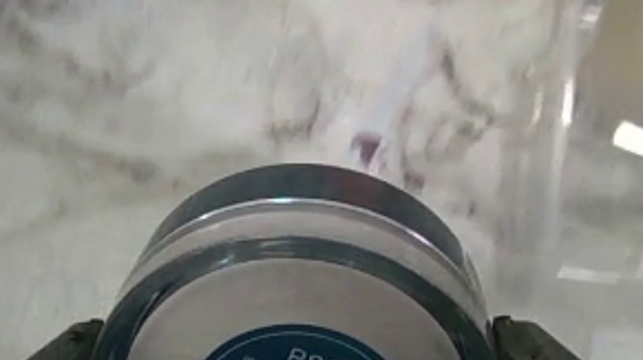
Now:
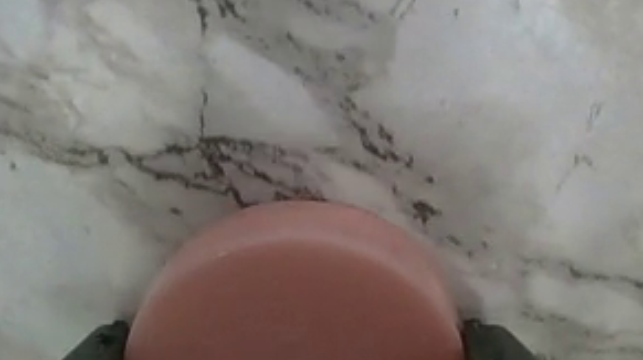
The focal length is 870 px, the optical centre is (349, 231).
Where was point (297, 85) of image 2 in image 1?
out of view
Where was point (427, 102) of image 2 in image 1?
out of view
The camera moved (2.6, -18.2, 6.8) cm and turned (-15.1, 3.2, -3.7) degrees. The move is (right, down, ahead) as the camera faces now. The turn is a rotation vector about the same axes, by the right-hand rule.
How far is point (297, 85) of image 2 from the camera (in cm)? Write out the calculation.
Same point in image 1: out of view, so can't triangulate
Depth ≈ 13.6 cm
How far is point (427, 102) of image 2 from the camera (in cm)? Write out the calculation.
Same point in image 1: out of view, so can't triangulate
Depth ≈ 13.7 cm
